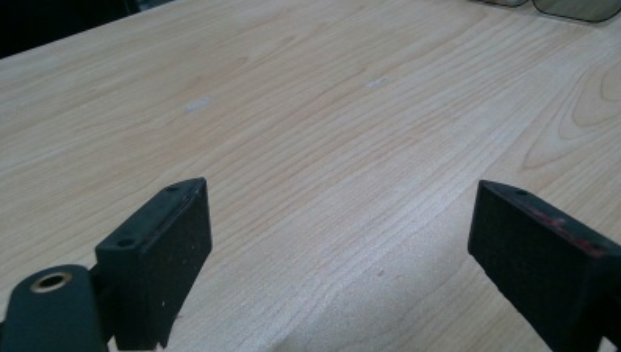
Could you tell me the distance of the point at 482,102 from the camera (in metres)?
0.198

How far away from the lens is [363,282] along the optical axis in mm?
129

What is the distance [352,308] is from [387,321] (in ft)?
0.041

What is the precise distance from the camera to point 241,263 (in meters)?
0.141

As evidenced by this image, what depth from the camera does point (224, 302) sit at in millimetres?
130

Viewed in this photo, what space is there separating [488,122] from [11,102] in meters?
0.356

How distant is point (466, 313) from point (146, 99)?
0.245 m

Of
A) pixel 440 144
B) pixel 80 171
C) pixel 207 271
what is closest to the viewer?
pixel 207 271

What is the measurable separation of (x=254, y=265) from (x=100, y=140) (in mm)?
151

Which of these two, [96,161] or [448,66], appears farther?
[448,66]

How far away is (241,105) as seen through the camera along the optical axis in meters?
0.229

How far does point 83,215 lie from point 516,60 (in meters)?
0.277

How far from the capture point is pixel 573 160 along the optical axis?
6.23 inches

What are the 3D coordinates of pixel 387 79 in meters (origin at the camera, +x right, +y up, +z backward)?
(0.052, 0.065, -0.230)

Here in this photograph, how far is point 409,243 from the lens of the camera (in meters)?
0.138

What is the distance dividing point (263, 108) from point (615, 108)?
196mm

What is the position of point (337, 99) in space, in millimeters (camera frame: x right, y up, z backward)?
(17, 49, -220)

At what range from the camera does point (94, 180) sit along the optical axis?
191mm

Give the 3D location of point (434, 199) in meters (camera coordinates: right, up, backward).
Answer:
(0.055, -0.011, -0.153)

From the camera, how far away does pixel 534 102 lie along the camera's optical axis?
7.56 inches

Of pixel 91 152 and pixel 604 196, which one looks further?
pixel 91 152

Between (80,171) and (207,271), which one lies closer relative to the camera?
(207,271)

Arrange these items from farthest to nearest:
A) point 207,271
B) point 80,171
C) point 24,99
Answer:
point 24,99, point 80,171, point 207,271
